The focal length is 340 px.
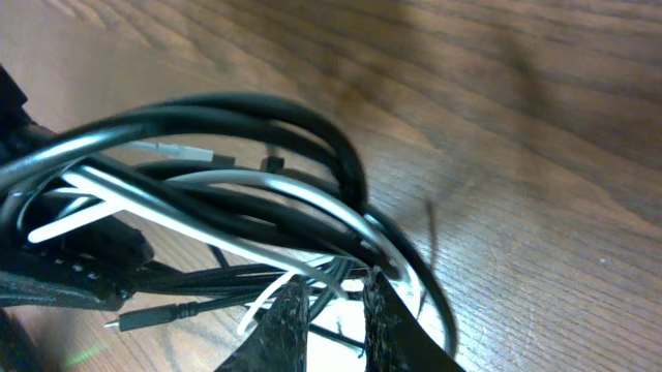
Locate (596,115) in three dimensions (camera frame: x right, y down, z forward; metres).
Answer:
(0.121, -0.031, 0.149)

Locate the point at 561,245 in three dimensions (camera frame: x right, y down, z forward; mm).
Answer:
(109, 28, 155)

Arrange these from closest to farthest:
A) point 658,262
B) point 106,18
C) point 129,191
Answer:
point 129,191
point 658,262
point 106,18

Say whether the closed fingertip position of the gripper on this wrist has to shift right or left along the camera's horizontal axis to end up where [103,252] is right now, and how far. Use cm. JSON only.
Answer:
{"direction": "left", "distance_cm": 5.5}

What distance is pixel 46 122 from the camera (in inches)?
14.94

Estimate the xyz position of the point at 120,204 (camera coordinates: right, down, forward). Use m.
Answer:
(-0.044, 0.004, 0.071)

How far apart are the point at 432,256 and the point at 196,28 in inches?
9.71

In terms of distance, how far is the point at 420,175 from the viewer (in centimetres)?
18.5

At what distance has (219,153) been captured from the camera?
25.3 centimetres

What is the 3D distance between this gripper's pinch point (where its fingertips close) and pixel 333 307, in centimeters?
12.2

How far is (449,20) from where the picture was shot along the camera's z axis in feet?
0.586

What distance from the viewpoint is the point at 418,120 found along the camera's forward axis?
186 millimetres

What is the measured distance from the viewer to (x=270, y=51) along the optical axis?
0.233 meters

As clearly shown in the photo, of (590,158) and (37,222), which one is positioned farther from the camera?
(590,158)

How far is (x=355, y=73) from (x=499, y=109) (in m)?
0.083

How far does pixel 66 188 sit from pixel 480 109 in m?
0.172

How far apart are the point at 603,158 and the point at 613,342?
8.1cm

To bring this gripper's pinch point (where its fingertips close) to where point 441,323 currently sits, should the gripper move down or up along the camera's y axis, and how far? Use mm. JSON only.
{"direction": "down", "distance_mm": 40}

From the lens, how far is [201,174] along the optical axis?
8.2cm

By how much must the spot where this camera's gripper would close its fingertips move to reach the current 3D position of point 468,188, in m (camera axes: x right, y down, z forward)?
(0.073, -0.033, 0.079)

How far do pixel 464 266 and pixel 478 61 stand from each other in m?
0.106

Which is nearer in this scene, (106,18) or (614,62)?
(614,62)

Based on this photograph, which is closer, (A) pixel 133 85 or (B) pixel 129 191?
(B) pixel 129 191

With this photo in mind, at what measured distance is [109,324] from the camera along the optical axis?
1.076 ft

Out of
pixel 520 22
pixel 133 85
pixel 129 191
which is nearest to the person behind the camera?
pixel 129 191

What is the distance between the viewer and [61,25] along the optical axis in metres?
0.364

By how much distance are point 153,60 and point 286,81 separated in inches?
5.73
